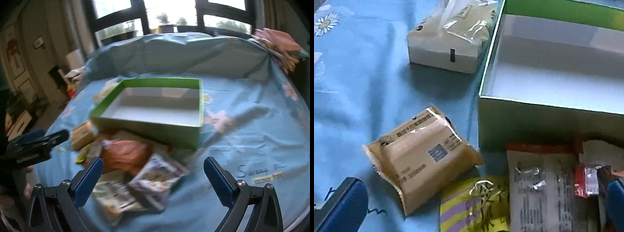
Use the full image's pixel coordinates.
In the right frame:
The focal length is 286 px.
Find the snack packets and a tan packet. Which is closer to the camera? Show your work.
Snack packets: pixel (545, 204), depth ≈ 20.0 cm
Tan packet: pixel (422, 160), depth ≈ 23.1 cm
Comparison: 20.0 < 23.1
Closer: snack packets
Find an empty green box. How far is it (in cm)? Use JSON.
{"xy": [601, 116], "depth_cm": 21.6}
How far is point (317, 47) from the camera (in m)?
0.37
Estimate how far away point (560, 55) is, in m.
0.38
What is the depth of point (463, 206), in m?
0.22
